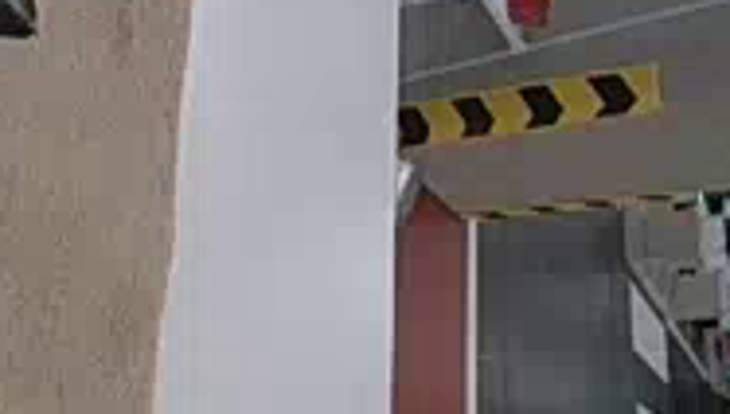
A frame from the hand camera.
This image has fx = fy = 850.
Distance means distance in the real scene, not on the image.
Distance (the spot at (13, 91), the spot at (630, 64)):
2.09 meters.
depth to the spot at (306, 9):
0.46 meters.
closer to camera (the spot at (630, 64) vs the spot at (13, 91)):
The spot at (13, 91).
camera range to the spot at (583, 130):
2.35 meters.
nearer to lens (the spot at (638, 341) / the spot at (599, 279)):
The spot at (599, 279).
the spot at (486, 56) depth:
2.34 meters.
